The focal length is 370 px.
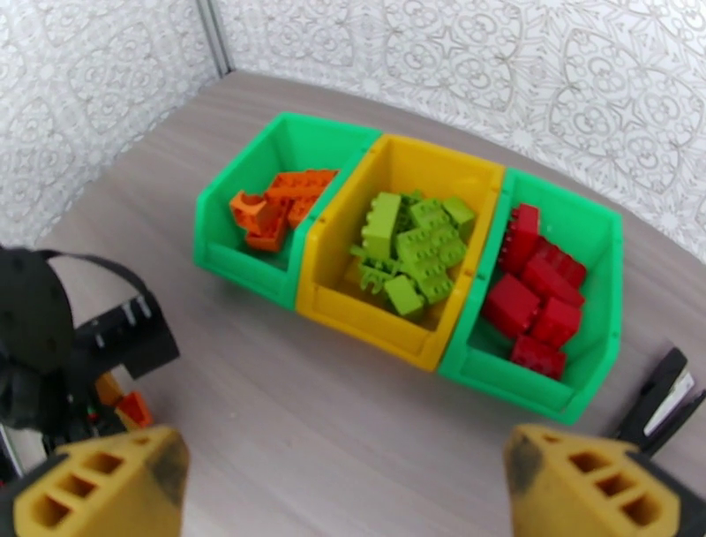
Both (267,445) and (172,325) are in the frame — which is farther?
(172,325)

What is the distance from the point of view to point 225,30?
1.922 ft

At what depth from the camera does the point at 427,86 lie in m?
0.461

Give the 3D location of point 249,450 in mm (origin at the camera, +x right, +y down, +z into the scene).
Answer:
(-81, 145, 264)

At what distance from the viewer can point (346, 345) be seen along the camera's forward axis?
0.308m

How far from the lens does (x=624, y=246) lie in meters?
0.330

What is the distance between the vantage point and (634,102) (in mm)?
280

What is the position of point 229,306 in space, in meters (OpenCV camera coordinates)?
(-0.115, 0.033, 0.339)

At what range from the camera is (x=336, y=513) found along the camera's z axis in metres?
0.231

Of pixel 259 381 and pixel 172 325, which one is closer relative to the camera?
pixel 259 381

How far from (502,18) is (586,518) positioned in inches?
17.78

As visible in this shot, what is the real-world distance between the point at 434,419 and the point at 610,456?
218mm

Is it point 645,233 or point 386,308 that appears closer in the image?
point 386,308

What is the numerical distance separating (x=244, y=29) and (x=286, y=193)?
454 mm

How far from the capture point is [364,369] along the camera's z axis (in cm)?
29.5

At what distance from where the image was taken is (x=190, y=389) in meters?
0.295

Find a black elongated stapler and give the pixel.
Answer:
[657, 403]

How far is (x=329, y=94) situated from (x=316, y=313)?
1.281ft
